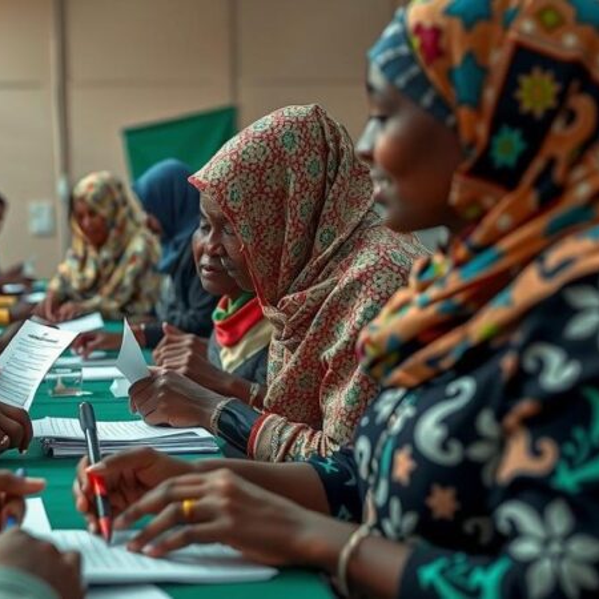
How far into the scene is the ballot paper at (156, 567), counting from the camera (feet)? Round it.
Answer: I'd say 5 feet.
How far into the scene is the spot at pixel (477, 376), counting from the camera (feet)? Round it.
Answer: I'd say 5 feet.
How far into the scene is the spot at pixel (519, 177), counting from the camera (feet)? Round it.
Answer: I'd say 5 feet.
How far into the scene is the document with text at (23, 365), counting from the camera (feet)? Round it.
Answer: I'd say 7 feet.
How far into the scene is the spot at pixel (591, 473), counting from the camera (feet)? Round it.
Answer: I'd say 4 feet.
